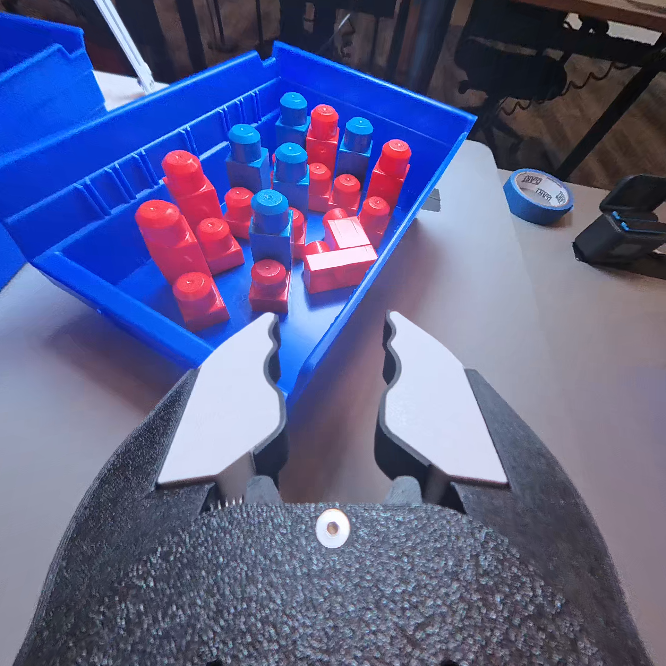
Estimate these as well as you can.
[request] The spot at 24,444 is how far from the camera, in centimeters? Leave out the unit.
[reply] 17.9
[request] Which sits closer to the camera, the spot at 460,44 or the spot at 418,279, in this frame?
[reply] spot at 418,279
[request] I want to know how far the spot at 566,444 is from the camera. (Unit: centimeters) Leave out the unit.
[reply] 21.8
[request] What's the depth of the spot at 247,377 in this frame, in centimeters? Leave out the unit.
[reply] 8.8
